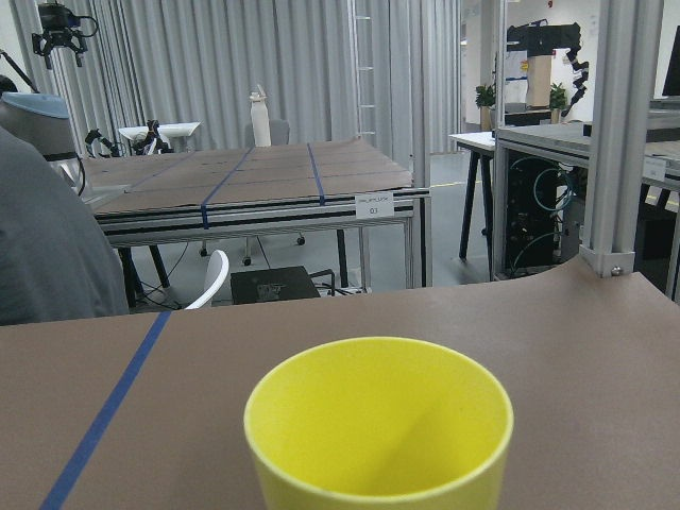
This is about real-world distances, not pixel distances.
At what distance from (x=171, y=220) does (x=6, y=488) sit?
811mm

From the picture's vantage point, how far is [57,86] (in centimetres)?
159.2

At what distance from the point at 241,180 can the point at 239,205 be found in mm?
316

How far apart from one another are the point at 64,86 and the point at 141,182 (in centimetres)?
52.2

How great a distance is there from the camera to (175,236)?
1.027 metres

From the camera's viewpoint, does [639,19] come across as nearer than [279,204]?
Yes

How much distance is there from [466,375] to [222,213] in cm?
90.0

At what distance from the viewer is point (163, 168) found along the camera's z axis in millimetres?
1672

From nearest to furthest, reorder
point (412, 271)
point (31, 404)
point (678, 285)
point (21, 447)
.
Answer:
point (21, 447), point (31, 404), point (412, 271), point (678, 285)

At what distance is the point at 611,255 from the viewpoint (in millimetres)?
421

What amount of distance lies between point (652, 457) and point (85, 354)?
1.222ft

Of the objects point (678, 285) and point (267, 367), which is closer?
point (267, 367)

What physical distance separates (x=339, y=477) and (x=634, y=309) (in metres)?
0.298

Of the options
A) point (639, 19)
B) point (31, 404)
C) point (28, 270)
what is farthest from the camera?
point (28, 270)

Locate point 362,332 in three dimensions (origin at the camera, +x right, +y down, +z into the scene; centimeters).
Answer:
(1.8, 5.8, 38.1)

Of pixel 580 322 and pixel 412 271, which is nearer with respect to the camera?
pixel 580 322

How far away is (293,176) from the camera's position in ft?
4.234

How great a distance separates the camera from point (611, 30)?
37.4 centimetres

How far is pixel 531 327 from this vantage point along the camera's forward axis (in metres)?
0.367

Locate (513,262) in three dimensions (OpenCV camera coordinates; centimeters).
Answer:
(84.1, 2.9, 239.1)

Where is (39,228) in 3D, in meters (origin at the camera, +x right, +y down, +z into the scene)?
(-0.393, -0.037, 0.644)

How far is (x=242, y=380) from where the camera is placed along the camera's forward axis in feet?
1.075

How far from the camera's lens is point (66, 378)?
34.4 centimetres
